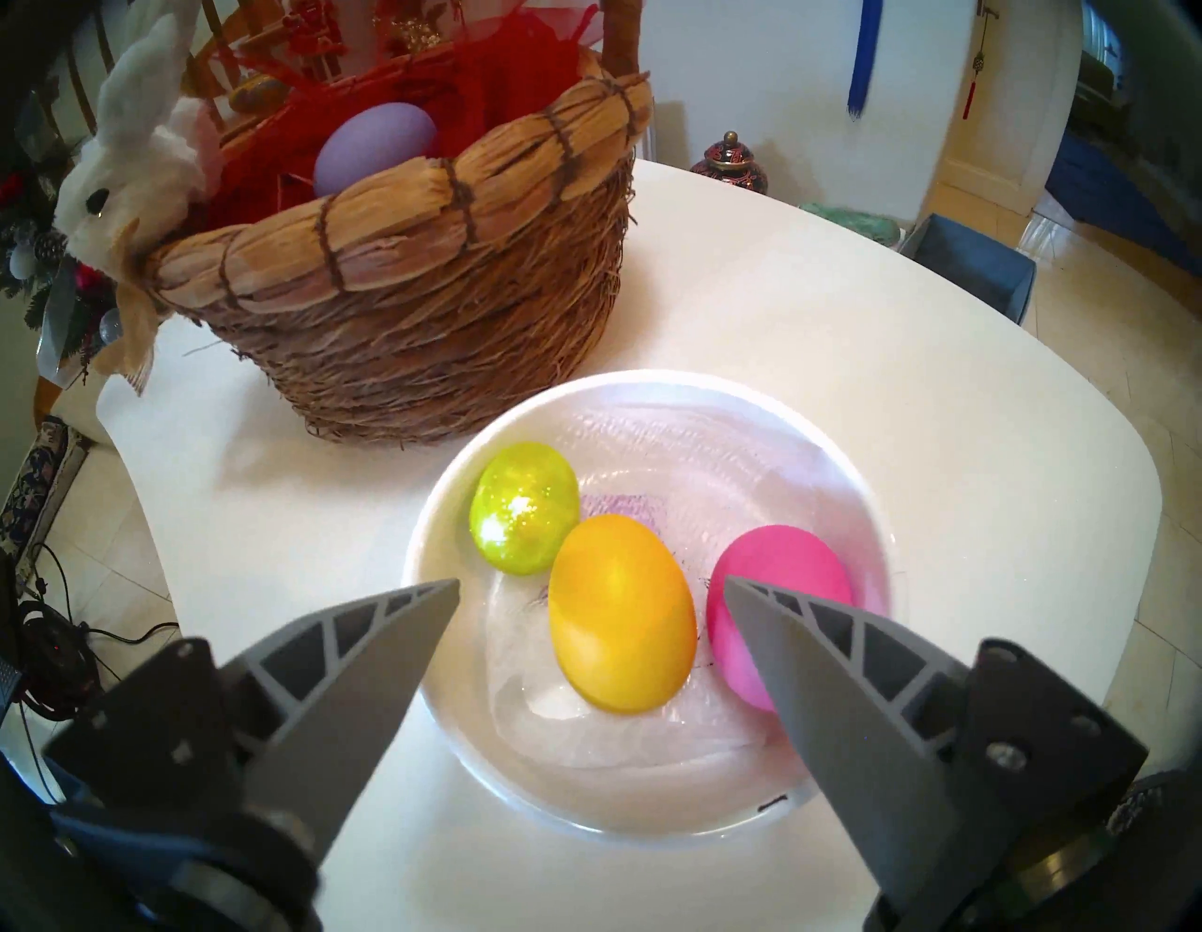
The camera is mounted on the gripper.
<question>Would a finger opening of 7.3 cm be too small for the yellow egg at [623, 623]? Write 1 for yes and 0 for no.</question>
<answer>0</answer>
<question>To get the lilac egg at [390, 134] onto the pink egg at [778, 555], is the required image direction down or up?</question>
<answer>down</answer>
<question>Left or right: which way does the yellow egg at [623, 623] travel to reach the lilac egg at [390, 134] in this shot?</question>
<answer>left</answer>
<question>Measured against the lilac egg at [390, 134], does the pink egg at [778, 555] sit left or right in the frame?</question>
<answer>right</answer>
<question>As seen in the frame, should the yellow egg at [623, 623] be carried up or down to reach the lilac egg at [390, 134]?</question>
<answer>up</answer>
